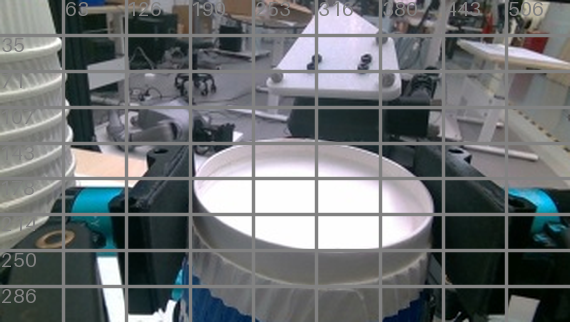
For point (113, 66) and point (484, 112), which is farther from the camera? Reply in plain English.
When point (113, 66) and point (484, 112) are compared by camera distance, the farther is point (484, 112).
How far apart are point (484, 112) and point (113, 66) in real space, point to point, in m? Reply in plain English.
Point (484, 112) and point (113, 66) sit about 2.78 m from each other.
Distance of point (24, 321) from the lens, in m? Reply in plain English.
Measured from the camera, point (24, 321) is 0.05 m away.
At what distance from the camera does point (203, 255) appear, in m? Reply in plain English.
Point (203, 255) has a depth from the camera of 0.08 m.
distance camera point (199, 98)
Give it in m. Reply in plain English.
Looking through the camera, point (199, 98) is about 3.07 m away.
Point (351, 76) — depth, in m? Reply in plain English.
The camera is separated from point (351, 76) by 0.14 m.
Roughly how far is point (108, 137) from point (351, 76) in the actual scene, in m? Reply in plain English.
The actual distance between point (108, 137) and point (351, 76) is close to 2.25 m.
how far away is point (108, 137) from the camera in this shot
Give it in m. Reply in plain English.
The range from the camera to point (108, 137) is 2.12 m.
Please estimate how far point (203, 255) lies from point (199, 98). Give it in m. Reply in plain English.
A string stretched from point (203, 255) to point (199, 98) would measure 3.12 m.
